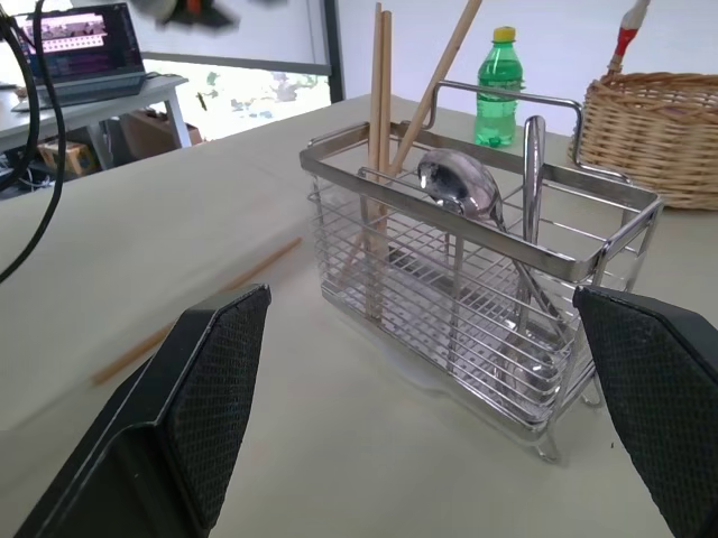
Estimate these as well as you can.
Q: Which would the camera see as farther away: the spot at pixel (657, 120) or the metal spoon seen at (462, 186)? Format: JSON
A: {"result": "spot at pixel (657, 120)"}
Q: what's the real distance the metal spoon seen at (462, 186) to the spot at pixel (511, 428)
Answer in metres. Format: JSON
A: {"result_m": 0.153}
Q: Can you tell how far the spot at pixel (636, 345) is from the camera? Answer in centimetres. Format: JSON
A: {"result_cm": 7.9}
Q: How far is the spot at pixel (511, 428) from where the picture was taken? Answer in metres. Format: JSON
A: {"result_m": 0.274}
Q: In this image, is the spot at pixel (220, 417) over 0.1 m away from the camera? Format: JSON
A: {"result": false}
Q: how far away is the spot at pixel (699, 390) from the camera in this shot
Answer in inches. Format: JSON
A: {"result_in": 2.5}
